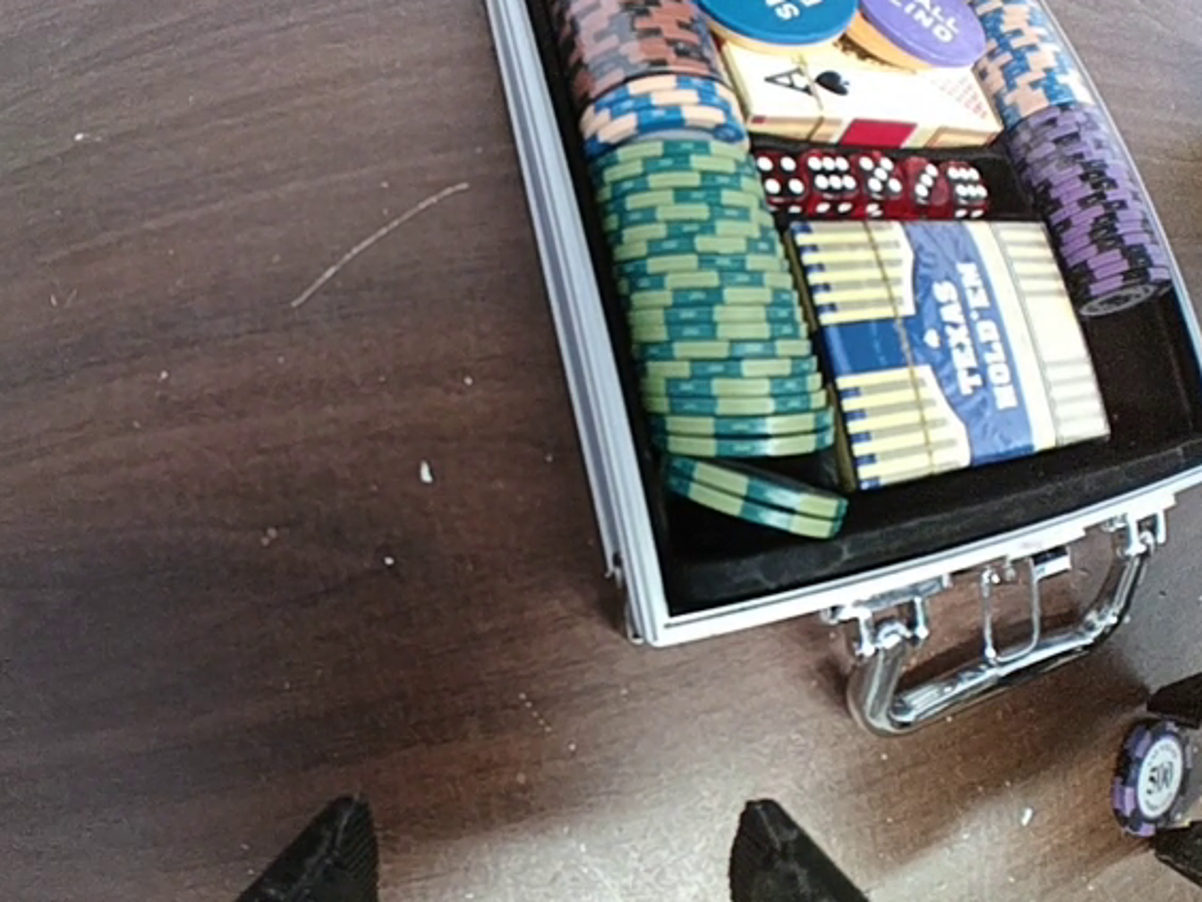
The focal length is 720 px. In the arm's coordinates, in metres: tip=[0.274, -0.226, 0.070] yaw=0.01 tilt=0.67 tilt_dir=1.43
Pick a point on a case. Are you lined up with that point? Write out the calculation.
Case: pixel (694, 573)
Going straight down, the gripper lands at: (520, 766)
Offset right in the picture ≈ 0.029 m
Offset up in the picture ≈ 0.041 m
Picture right, in the arm's axes = (cos(yaw), sin(yaw)) = (cos(0.01), sin(0.01)) = (1.000, 0.010)
Picture up, in the arm's axes = (-sin(yaw), cos(yaw)) = (-0.010, 1.000)
Move = offset right · picture right + offset up · picture up = 0.029 · (1.000, 0.010) + 0.041 · (-0.010, 1.000) = (0.029, 0.041) m
Target = tip + move = (0.274, -0.226) + (0.029, 0.041) = (0.303, -0.185) m
Length of the move = √(0.029² + 0.041²) = 0.050 m
Lined up (within 0.02 m)? 0.050 ≥ 0.02, so no
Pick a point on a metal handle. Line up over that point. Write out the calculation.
Metal handle: pixel (894, 711)
Going straight down, the gripper lands at: (520, 766)
Offset right in the picture ≈ 0.089 m
Offset up in the picture ≈ 0.009 m
Picture right, in the arm's axes = (cos(yaw), sin(yaw)) = (cos(0.01), sin(0.01)) = (1.000, 0.010)
Picture up, in the arm's axes = (-sin(yaw), cos(yaw)) = (-0.010, 1.000)
Move = offset right · picture right + offset up · picture up = 0.089 · (1.000, 0.010) + 0.009 · (-0.010, 1.000) = (0.089, 0.010) m
Target = tip + move = (0.274, -0.226) + (0.089, 0.010) = (0.363, -0.216) m
Length of the move = √(0.089² + 0.010²) = 0.090 m
Lined up to begin with (within 0.02 m)? 0.090 ≥ 0.02, so no
